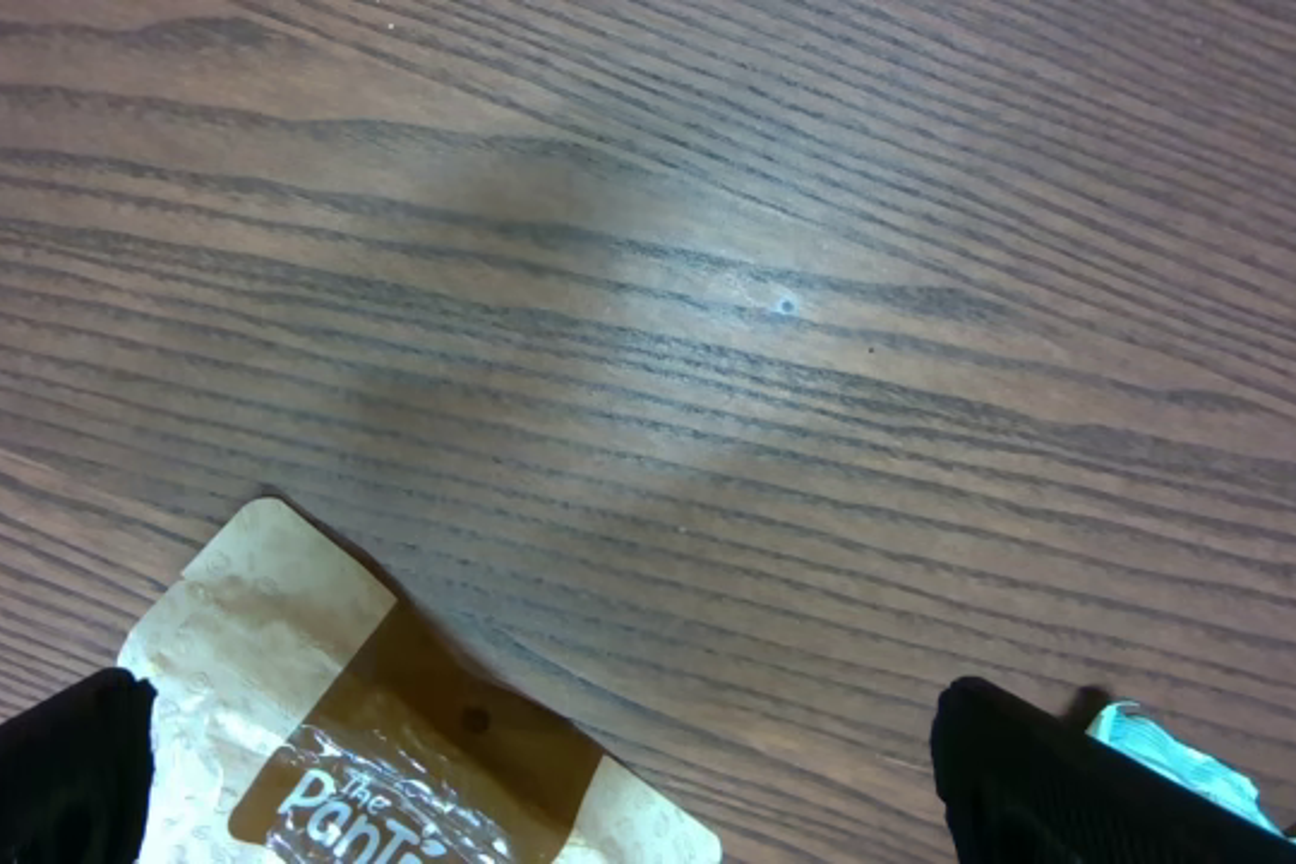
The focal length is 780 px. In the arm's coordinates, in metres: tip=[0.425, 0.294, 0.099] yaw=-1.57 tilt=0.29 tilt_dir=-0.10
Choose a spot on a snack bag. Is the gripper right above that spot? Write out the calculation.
Snack bag: at (346, 754)
Going straight down, the gripper lands at: (551, 510)
Error right in the image ≈ -0.047 m
Error up in the image ≈ -0.052 m
Image right, in the arm's axes = (cos(yaw), sin(yaw)) = (cos(-1.57), sin(-1.57)) = (0.001, -1.000)
Image up, in the arm's axes = (-sin(yaw), cos(yaw)) = (1.000, 0.001)
Move = error right · image right + error up · image up = -0.047 · (0.001, -1.000) + (-0.052) · (1.000, 0.001) = (-0.052, 0.047) m
Target = tip + move = (0.425, 0.294) + (-0.052, 0.047) = (0.373, 0.341) m
Distance to move = √((-0.052)² + 0.047²) = 0.070 m
Lined up (within 0.02 m)? 0.070 ≥ 0.02, so no
